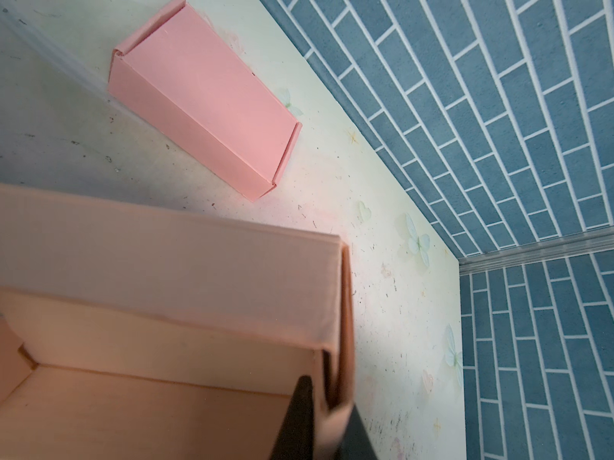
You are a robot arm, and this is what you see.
Query: Looking at this photo, what's the depth of the spot at pixel column 47, row 126? A rough figure will do. Write numbers in words.
Result: twenty centimetres
Query: Is the camera closer to the spot at pixel column 96, row 159 than to the spot at pixel column 367, row 340?
Result: yep
Query: the depth at the pink box seen at column 203, row 104? A rough figure will do. Write numbers in words.
Result: twenty-four centimetres
Query: Could you check which is nearer to the camera, the spot at pixel column 537, row 157 or the spot at pixel column 177, row 33?
Result: the spot at pixel column 177, row 33
